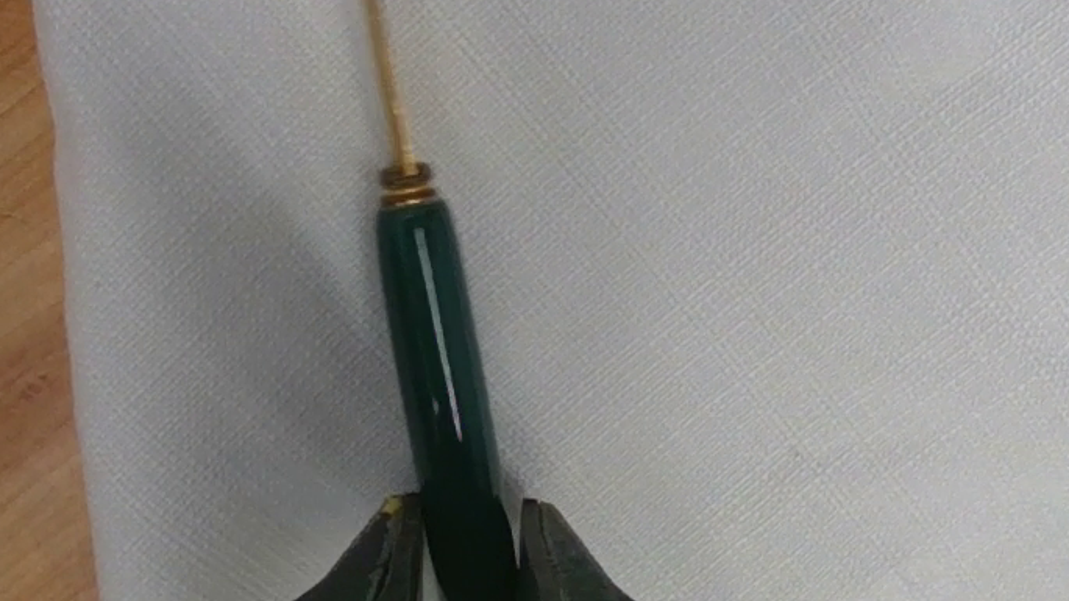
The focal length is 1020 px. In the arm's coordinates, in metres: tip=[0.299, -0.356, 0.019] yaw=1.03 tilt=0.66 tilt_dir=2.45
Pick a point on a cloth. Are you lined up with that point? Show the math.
Cloth: pixel (937, 128)
Going straight down, the gripper lands at: (471, 530)
Offset right in the image ≈ 0.070 m
Offset up in the image ≈ 0.058 m
Image right, in the arm's axes = (cos(yaw), sin(yaw)) = (cos(1.03), sin(1.03)) = (0.515, 0.857)
Image up, in the arm's axes = (-sin(yaw), cos(yaw)) = (-0.857, 0.515)
Move = offset right × image right + offset up × image up = 0.070 × (0.515, 0.857) + 0.058 × (-0.857, 0.515) = (-0.014, 0.090) m
Goal = tip + move = (0.299, -0.356) + (-0.014, 0.090) = (0.285, -0.266) m
Length of the move = √((-0.014)² + 0.090²) = 0.091 m
Lined up (within 0.02 m)? 0.091 ≥ 0.02, so no
